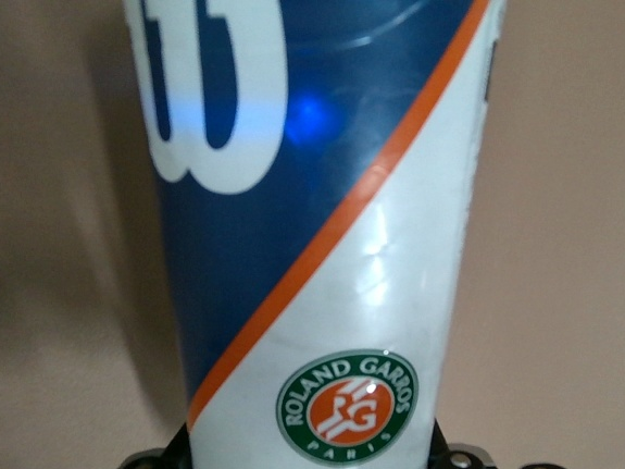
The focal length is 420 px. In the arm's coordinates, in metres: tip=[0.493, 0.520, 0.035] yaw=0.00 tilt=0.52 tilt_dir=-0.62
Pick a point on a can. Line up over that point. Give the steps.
Can: at (313, 127)
Where the gripper would land: (278, 355)
Offset right in the image ≈ -0.020 m, ignoring height (the point only appears right of the landing spot because of the viewpoint)
Offset up in the image ≈ 0.113 m
Image right, in the arm's axes = (cos(yaw), sin(yaw)) = (cos(0.00), sin(0.00)) = (1.000, 0.000)
Image up, in the arm's axes = (-sin(yaw), cos(yaw)) = (0.000, 1.000)
Move = offset right · image right + offset up · image up = -0.020 · (1.000, 0.000) + 0.113 · (0.000, 1.000) = (-0.020, 0.113) m
Target = tip + move = (0.493, 0.520) + (-0.020, 0.113) = (0.473, 0.633) m
Length of the move = √((-0.020)² + 0.113²) = 0.115 m
Already lined up (within 0.02 m)? 0.115 ≥ 0.02, so no
